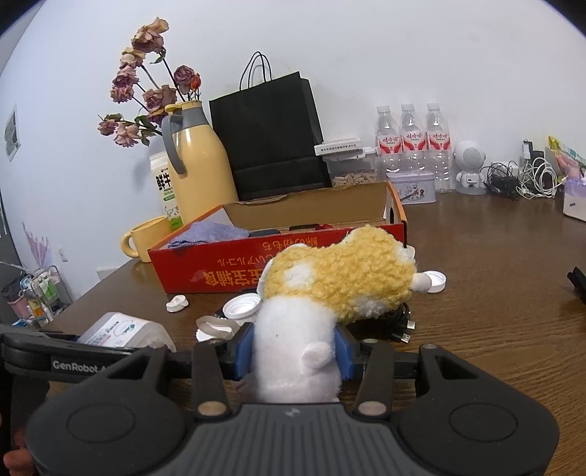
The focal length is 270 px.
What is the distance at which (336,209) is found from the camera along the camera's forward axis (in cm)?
47.3

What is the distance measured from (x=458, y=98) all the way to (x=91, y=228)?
1.50 metres

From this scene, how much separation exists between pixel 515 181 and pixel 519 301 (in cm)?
48.0

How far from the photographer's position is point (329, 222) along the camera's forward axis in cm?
48.8

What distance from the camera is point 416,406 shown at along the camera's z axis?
0.177 ft

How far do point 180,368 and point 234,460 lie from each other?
0.06m

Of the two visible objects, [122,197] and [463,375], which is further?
[122,197]

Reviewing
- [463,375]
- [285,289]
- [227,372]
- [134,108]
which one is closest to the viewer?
[463,375]

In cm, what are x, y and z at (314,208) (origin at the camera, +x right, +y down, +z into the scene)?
(3.8, -9.9, 48.3)

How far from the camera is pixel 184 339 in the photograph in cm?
26.0

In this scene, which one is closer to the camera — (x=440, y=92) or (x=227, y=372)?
(x=227, y=372)

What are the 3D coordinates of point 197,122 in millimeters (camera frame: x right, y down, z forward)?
(-202, -299, 492)

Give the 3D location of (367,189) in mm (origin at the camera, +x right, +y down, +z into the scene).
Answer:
(127, -128, 440)

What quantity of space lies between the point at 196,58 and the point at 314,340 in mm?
863

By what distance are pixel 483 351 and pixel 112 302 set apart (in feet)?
1.65

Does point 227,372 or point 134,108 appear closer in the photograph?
point 227,372

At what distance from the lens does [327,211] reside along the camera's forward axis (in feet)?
1.57

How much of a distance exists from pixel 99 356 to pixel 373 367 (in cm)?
15.0

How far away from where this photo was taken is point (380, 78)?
1.751 feet

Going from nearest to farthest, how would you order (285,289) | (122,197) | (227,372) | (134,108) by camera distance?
1. (227,372)
2. (285,289)
3. (134,108)
4. (122,197)

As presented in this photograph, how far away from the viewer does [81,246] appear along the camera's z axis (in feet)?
3.67

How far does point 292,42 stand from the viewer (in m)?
0.54

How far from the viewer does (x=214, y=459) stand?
0.130ft
